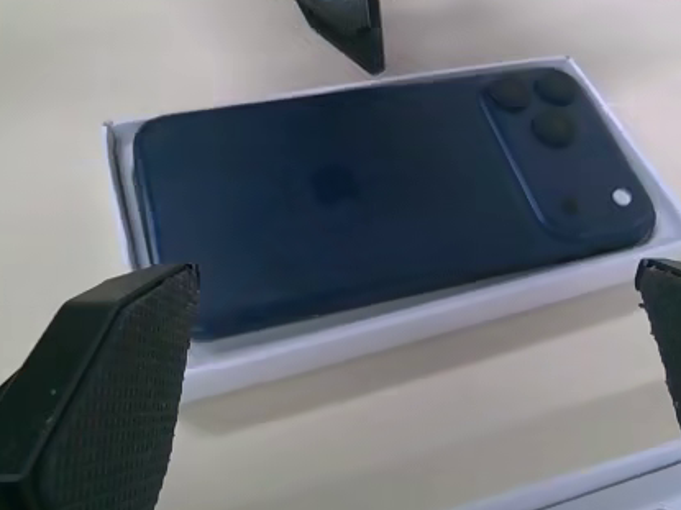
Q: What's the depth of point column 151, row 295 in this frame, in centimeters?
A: Looks like 8.4 cm.
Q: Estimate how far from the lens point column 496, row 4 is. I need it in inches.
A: Maybe 11.3 in.
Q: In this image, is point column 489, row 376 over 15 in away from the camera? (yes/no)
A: No
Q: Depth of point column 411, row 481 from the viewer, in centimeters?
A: I'd estimate 16.8 cm.
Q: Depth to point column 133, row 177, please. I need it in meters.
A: The depth is 0.200 m.
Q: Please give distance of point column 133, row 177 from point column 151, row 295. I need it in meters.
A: roughly 0.126 m
